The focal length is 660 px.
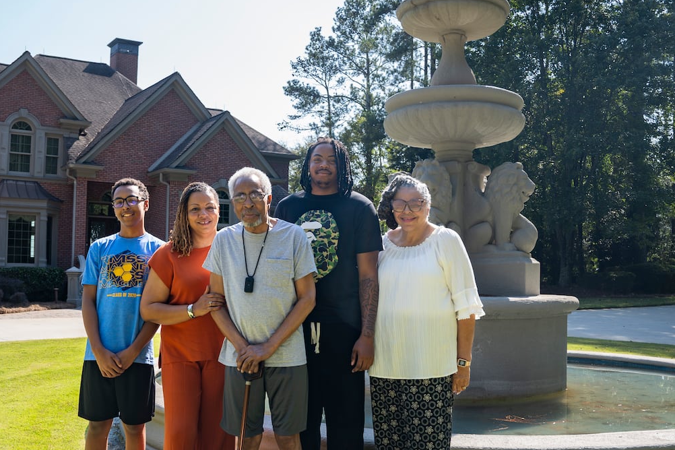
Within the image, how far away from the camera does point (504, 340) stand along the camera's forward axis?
18.6 ft

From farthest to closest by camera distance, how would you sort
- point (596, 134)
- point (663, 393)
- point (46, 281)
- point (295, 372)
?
1. point (596, 134)
2. point (46, 281)
3. point (663, 393)
4. point (295, 372)

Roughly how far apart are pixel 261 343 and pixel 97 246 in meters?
1.23

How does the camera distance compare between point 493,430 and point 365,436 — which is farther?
point 493,430

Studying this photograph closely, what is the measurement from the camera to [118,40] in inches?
1232

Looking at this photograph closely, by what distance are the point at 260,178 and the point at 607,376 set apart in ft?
17.7

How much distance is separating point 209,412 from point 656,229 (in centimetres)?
3274

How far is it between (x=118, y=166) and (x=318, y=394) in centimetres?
2249

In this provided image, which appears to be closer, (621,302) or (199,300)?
(199,300)

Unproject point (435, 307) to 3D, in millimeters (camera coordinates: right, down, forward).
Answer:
(493, 422, 3401)

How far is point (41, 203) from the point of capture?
22.6 metres

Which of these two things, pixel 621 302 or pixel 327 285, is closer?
pixel 327 285

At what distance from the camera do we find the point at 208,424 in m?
3.44

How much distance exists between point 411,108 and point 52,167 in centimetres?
2076

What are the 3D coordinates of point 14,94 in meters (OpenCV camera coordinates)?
(-11.61, -4.69, 22.89)

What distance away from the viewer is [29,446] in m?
4.78

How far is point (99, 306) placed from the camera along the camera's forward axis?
3.60m

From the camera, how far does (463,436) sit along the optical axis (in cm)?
368

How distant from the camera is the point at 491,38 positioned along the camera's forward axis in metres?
28.3

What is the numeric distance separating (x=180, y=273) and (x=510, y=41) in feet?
88.5

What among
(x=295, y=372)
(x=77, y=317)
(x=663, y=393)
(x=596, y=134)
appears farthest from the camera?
(x=596, y=134)

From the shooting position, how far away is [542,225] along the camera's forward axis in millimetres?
29815

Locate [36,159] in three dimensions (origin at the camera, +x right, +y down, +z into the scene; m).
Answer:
(-11.03, -2.38, 23.30)
